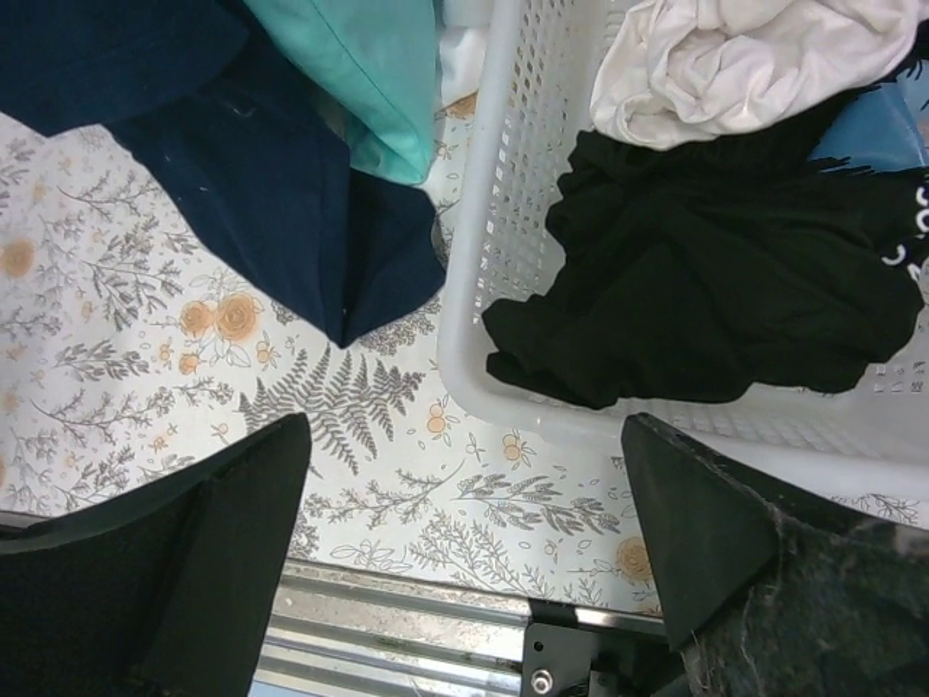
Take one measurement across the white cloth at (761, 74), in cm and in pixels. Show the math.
True size ≈ 15.0 cm
Opposite edges: (598, 74), (884, 74)
Size in pixels = 884 - 598 = 286 px
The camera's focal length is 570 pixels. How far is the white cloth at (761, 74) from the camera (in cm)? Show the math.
Depth = focal length · true size / size in pixels = 570 · 15.0 / 286 = 29.9 cm
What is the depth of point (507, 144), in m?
0.322
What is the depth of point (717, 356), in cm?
29.0
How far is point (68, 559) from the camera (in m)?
0.062
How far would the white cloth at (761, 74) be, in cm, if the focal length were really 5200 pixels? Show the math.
Depth = focal length · true size / size in pixels = 5200 · 15.0 / 286 = 272.7 cm
